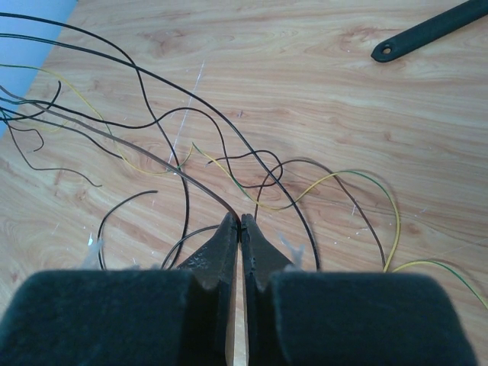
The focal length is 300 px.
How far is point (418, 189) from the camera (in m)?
0.23
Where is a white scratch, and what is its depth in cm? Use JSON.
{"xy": [199, 76], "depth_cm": 41.3}
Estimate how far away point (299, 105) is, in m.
0.32
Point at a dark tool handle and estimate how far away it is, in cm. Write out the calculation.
Position in the image: (447, 22)
Endpoints: (425, 20), (435, 40)
Size in the image = √((435 - 425)² + (40 - 20)²) = 22 px
True size ≈ 2.1 cm
Distance from the camera = focal length × true size / size in the image = 300 × 2.1 / 22 = 28.6 cm
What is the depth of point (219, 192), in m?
0.33
